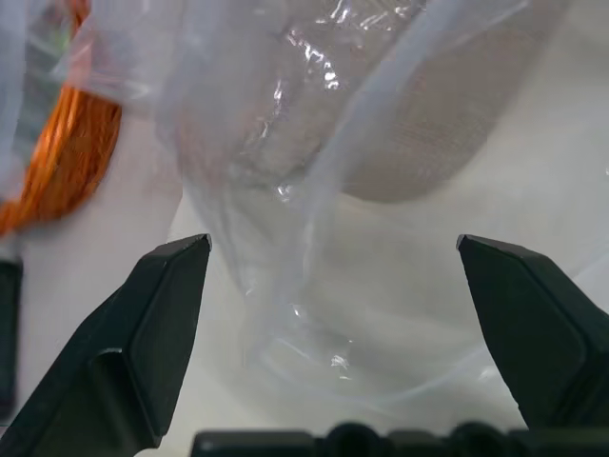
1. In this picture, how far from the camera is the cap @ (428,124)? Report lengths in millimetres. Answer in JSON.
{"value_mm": 186}
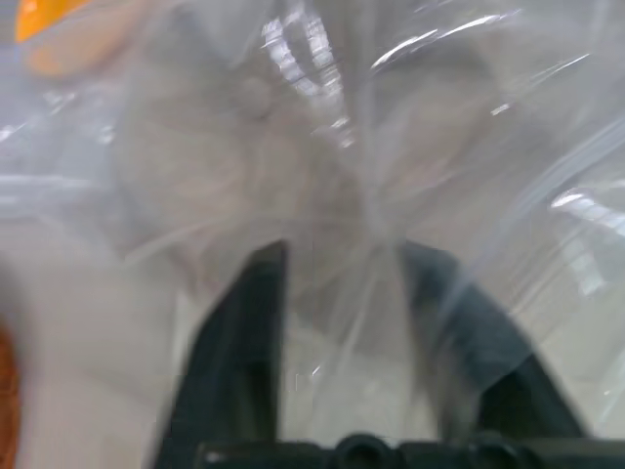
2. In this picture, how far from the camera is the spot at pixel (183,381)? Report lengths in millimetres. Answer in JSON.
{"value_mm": 64}
